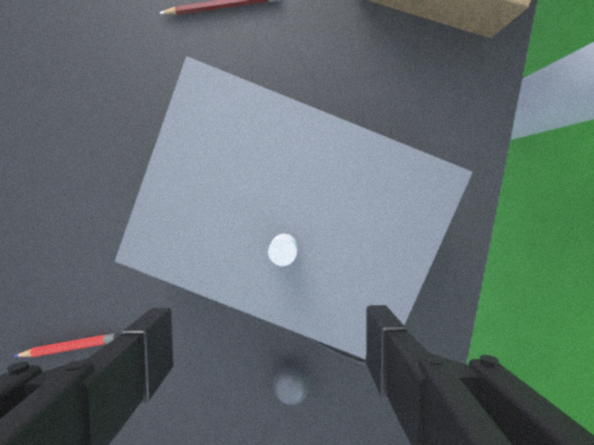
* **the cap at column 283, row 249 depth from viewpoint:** 244 millimeters
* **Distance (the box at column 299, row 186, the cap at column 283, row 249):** 54 millimeters
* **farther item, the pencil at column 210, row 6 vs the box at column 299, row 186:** The pencil
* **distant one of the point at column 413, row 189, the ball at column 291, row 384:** The ball at column 291, row 384
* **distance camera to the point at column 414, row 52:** 346 millimeters
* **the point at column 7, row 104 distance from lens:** 358 millimeters
